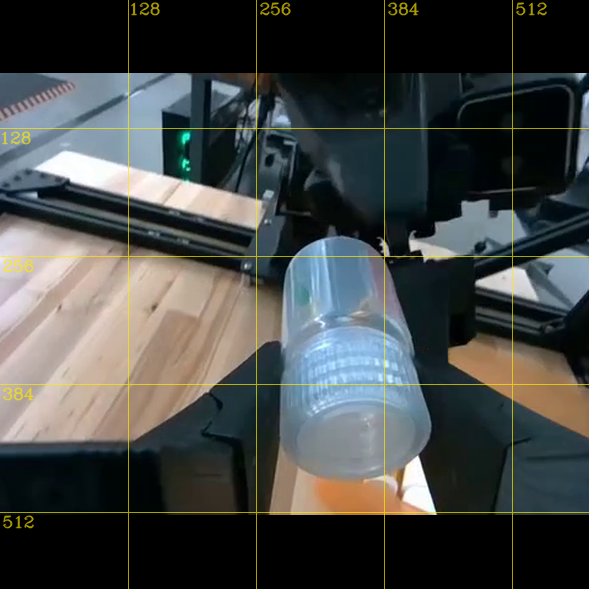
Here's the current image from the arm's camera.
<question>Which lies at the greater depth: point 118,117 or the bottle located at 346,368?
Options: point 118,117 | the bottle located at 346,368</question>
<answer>point 118,117</answer>
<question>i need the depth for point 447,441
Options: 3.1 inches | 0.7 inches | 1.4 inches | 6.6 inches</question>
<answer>3.1 inches</answer>
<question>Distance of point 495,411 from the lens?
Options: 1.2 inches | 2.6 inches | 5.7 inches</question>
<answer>2.6 inches</answer>
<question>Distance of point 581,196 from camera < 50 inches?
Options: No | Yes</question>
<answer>No</answer>
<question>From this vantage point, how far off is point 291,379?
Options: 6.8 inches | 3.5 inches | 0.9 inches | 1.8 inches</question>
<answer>3.5 inches</answer>
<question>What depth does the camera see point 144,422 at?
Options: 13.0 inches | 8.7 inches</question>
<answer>13.0 inches</answer>
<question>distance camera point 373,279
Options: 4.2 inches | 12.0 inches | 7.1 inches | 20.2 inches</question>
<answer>4.2 inches</answer>
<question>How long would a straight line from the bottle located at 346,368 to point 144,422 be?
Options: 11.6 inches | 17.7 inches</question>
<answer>11.6 inches</answer>
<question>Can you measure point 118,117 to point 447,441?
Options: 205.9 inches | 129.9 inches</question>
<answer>129.9 inches</answer>
